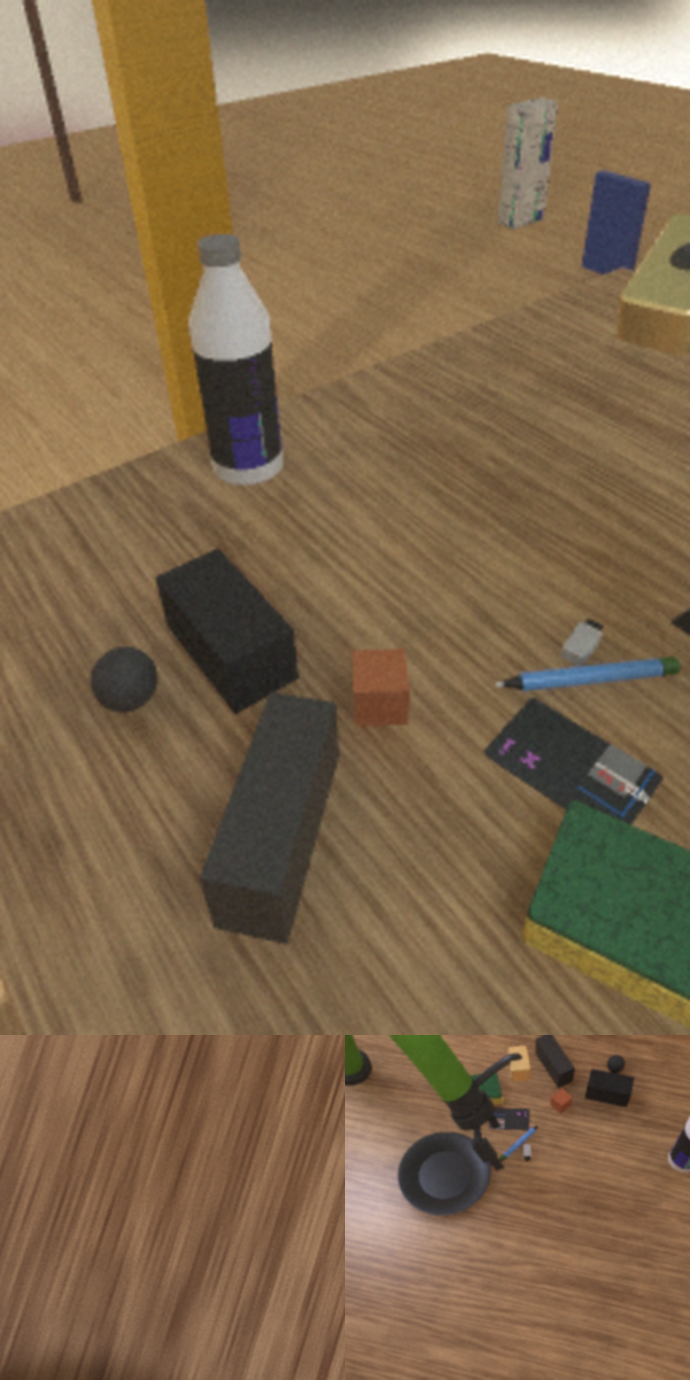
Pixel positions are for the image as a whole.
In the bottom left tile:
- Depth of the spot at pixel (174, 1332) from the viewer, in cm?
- Depth: 27.2 centimetres.
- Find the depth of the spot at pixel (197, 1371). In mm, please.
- That's 276 millimetres.
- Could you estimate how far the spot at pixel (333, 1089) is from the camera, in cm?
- It's 29.1 centimetres away.
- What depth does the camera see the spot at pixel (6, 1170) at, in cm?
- Approximately 24.8 centimetres.
